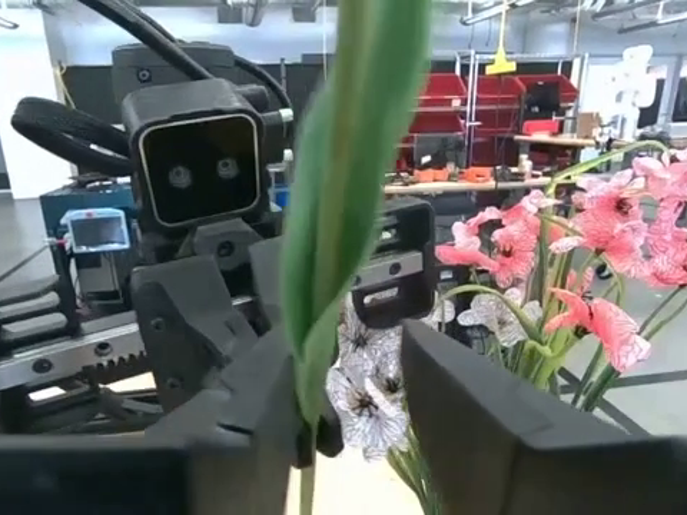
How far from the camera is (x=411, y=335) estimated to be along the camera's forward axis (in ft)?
0.33

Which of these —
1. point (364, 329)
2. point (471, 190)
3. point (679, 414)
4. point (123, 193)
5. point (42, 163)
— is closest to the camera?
point (364, 329)

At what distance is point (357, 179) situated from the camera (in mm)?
74

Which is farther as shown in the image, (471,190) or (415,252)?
(471,190)

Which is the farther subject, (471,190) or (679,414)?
(471,190)

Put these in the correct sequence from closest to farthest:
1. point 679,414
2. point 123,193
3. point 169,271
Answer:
point 169,271 → point 679,414 → point 123,193

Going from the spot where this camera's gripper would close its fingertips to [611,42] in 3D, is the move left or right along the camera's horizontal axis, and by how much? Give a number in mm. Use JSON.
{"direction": "right", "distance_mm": 2649}

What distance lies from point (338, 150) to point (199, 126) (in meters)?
0.10

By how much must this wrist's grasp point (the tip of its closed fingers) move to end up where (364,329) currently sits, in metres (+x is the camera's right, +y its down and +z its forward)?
(0.006, 0.009, 0.073)

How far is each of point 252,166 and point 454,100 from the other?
409.0 cm

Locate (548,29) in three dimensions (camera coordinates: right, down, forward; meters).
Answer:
(1.996, -2.232, 4.667)

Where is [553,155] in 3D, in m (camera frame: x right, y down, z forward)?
(1.634, -0.802, 3.749)

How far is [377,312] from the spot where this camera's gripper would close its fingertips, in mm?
75

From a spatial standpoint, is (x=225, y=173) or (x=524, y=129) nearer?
(x=225, y=173)

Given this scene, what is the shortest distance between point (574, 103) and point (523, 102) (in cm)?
39.6

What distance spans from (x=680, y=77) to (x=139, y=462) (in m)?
6.07

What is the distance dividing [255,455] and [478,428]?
0.03m

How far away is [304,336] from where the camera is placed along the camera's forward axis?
0.281ft

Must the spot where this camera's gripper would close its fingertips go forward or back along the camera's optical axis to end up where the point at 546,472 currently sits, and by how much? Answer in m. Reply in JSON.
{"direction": "back", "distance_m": 0.055}

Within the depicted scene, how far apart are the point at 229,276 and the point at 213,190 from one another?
33 millimetres

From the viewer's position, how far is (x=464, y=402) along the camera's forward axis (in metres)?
0.07

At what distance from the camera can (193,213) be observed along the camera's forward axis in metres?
0.16

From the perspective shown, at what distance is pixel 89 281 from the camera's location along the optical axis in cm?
272.6

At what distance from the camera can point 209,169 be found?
16.0 cm

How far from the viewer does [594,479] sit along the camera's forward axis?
0.05 m

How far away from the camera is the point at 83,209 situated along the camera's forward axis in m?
2.62

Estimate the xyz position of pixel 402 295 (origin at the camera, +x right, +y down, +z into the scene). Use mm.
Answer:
(23, 15, 188)
